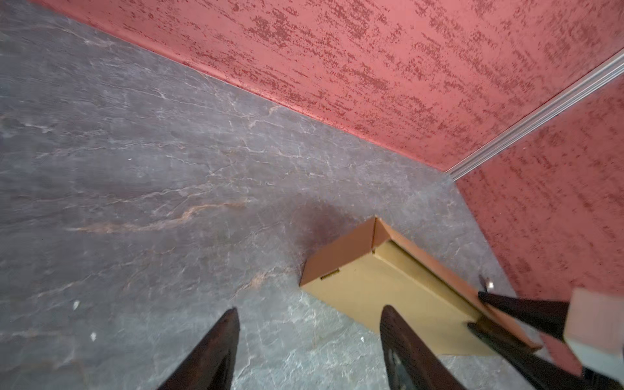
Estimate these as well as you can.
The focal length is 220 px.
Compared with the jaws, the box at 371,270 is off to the right.
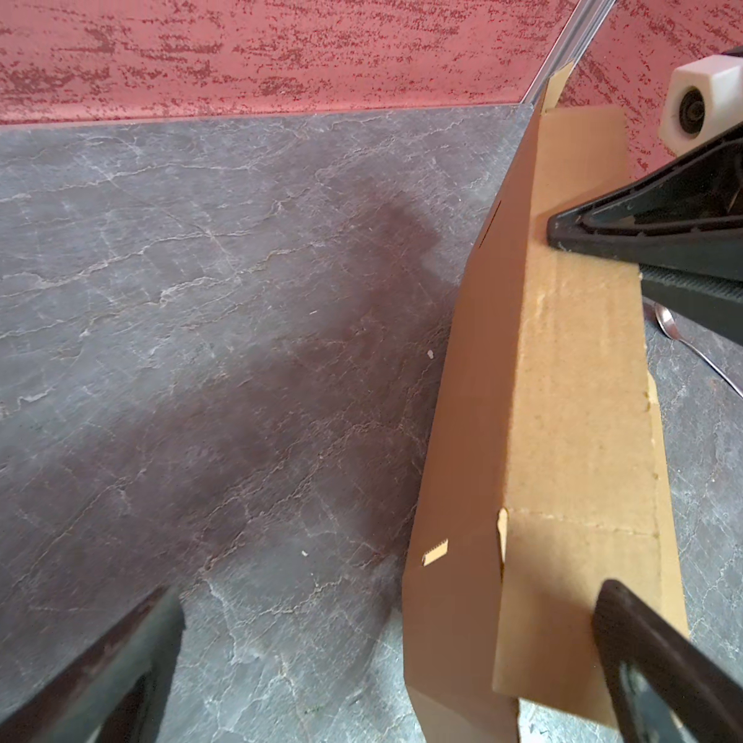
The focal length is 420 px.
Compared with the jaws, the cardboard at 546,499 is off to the right.
